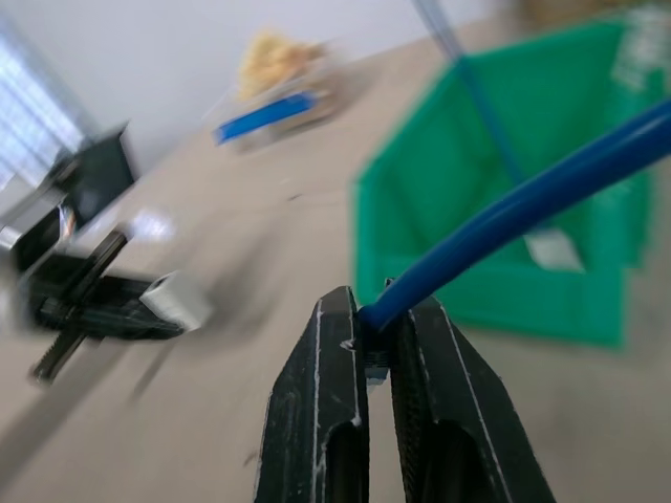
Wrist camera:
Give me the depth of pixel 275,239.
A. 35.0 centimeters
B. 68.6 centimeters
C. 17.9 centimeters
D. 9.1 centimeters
A. 35.0 centimeters
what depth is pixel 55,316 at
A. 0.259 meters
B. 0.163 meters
A. 0.259 meters
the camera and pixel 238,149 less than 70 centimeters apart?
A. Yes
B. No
A. Yes
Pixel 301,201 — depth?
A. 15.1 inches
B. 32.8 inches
A. 15.1 inches
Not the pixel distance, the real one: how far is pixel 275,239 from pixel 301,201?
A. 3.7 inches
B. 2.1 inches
B. 2.1 inches
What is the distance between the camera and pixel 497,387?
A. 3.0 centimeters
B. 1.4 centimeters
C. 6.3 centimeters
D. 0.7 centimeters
C. 6.3 centimeters
